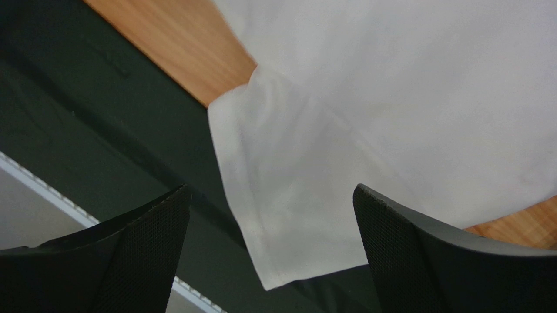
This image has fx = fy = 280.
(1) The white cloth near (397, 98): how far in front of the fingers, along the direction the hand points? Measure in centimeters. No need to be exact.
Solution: 7 centimeters.
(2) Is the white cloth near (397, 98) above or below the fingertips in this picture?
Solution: Above.
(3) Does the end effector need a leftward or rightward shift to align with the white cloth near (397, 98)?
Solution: Right.
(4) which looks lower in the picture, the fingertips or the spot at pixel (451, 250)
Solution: The spot at pixel (451, 250).
